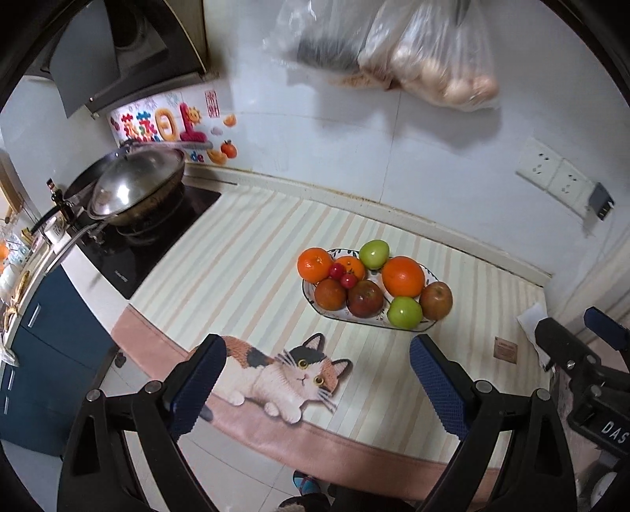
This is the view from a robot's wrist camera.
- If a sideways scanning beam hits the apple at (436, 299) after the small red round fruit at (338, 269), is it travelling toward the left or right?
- right
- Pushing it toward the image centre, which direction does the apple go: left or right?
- left
